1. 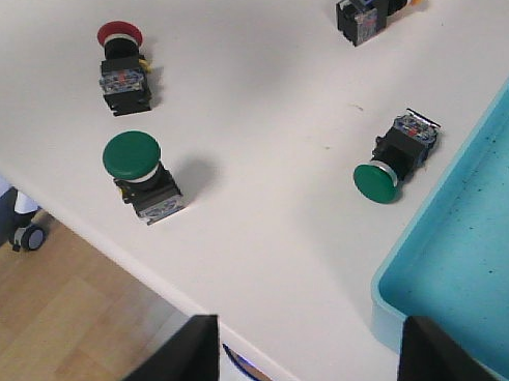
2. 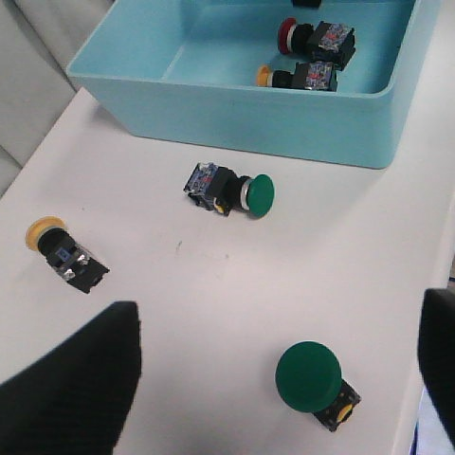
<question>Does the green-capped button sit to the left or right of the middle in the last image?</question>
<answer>Right</answer>
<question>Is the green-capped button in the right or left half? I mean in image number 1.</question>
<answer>Left</answer>
